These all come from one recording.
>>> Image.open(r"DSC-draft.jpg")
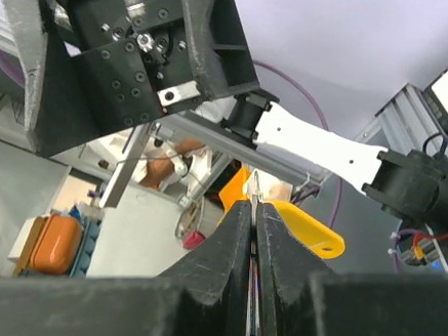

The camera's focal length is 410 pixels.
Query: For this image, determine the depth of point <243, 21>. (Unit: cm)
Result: 66.6 centimeters
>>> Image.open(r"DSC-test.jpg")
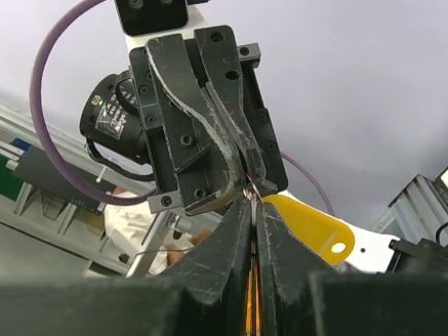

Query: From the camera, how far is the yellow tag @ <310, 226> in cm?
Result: 14.7 centimeters
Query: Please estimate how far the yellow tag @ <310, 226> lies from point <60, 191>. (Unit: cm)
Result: 88.9 centimeters
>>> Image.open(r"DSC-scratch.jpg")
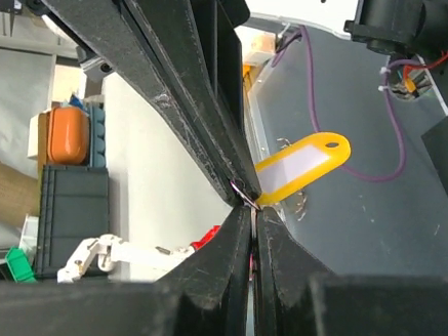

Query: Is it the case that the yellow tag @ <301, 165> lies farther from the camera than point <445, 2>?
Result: No
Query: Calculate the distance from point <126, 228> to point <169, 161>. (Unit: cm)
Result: 55.6 centimeters
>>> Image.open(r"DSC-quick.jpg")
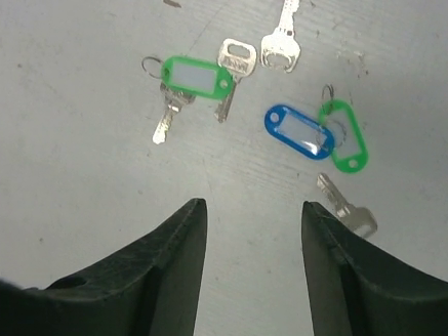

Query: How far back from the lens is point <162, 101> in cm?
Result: 27.7 centimeters
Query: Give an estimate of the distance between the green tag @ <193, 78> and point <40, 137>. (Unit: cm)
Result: 12.7 centimeters
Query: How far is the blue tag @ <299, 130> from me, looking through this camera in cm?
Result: 25.6 centimeters
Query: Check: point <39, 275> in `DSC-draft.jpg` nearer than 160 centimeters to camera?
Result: No
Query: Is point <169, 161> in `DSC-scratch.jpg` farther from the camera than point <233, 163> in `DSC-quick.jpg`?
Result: Yes
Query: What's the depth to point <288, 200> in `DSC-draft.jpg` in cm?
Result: 94.3 centimeters
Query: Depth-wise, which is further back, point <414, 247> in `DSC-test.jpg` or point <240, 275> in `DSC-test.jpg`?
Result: Point <414, 247> in `DSC-test.jpg`
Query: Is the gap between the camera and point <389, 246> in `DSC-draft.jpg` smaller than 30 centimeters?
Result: No
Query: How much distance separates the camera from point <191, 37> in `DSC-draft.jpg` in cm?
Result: 17.6 centimeters
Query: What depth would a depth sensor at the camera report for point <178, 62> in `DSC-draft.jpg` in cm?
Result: 24.6 centimeters
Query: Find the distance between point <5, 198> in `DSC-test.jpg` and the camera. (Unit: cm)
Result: 305.8 centimeters
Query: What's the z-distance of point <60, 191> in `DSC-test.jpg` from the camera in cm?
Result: 94.1 centimeters
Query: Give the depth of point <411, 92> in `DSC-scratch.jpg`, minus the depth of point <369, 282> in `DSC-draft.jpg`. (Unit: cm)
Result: 49.0 centimeters
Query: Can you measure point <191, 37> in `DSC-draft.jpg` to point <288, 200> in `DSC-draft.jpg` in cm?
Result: 79.6 centimeters
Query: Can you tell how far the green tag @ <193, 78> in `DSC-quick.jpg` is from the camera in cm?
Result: 26.7 centimeters
